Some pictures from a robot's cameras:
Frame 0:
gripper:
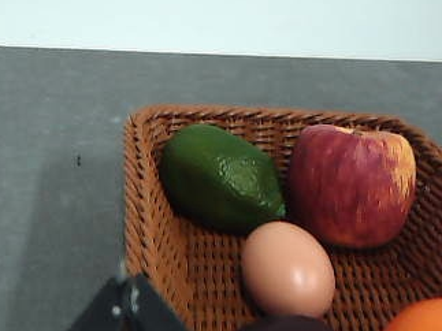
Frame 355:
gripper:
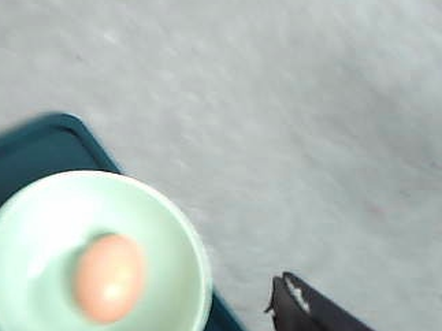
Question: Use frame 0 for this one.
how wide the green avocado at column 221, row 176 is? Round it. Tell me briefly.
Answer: Best guess: 6 centimeters.

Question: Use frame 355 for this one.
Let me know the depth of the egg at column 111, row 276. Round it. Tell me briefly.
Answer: Looks like 40 centimeters.

